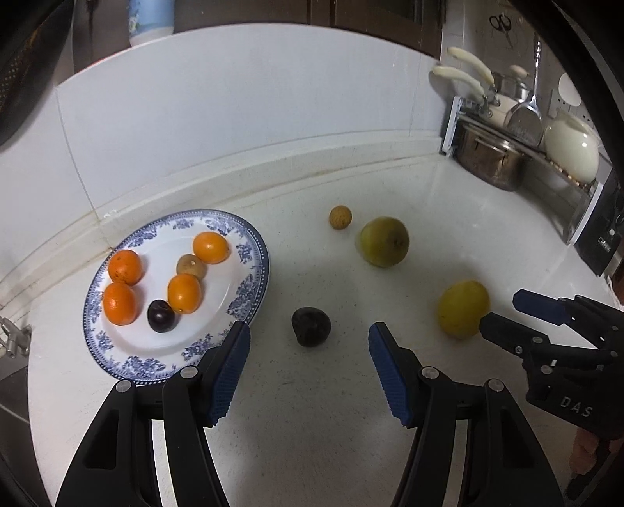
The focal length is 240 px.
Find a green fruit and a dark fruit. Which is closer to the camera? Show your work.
Green fruit: pixel (384, 238), depth ≈ 20.3 cm
Dark fruit: pixel (311, 323), depth ≈ 16.2 cm
Comparison: 16.2 < 20.3
Closer: dark fruit
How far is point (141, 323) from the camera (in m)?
0.176
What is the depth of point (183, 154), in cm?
24.9
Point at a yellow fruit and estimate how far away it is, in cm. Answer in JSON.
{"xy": [462, 305], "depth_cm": 15.4}
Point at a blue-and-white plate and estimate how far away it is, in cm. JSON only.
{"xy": [135, 353], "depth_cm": 15.2}
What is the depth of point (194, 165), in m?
0.267
